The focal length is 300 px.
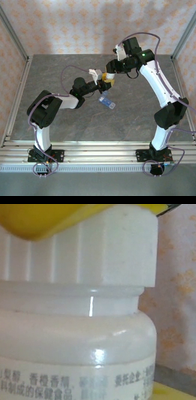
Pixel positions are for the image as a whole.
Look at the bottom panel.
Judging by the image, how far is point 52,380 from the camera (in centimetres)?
5.3

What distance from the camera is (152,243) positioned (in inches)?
2.55

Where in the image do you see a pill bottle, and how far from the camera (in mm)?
(57, 383), 53 mm

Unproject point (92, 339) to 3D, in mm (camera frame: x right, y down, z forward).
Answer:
(-1, 7, 55)

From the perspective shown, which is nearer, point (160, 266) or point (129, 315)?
point (129, 315)

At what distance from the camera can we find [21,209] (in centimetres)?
4.3

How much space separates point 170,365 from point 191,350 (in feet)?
0.19

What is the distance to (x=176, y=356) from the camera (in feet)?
2.18

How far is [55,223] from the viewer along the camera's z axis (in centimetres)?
4.5

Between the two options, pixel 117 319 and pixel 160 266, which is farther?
pixel 160 266

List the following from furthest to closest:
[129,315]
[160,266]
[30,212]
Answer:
[160,266] → [129,315] → [30,212]

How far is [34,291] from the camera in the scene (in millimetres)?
55

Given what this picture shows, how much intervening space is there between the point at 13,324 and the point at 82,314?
0.044 feet

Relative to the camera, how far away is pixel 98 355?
0.180 ft

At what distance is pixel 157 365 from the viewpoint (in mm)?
607

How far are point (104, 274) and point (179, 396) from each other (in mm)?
42

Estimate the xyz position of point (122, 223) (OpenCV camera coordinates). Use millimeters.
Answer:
(5, -15, 56)
